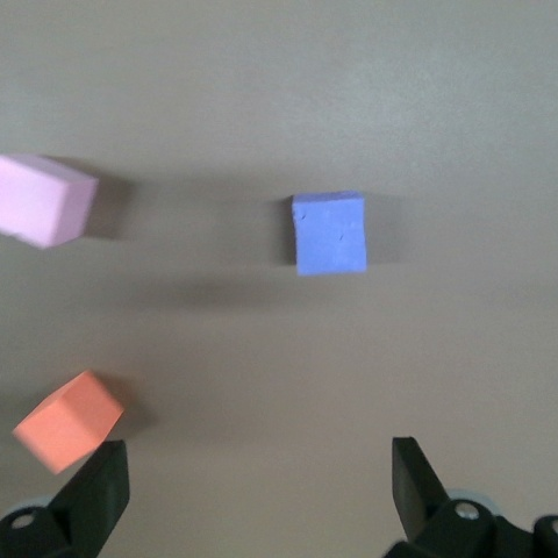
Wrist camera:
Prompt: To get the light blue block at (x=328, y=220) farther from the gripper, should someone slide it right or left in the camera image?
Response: right

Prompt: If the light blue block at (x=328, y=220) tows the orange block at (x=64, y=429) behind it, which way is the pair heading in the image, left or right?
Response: right

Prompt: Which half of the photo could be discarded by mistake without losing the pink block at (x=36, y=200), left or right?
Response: right

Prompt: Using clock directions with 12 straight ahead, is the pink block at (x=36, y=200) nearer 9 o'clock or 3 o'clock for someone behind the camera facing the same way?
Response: 9 o'clock

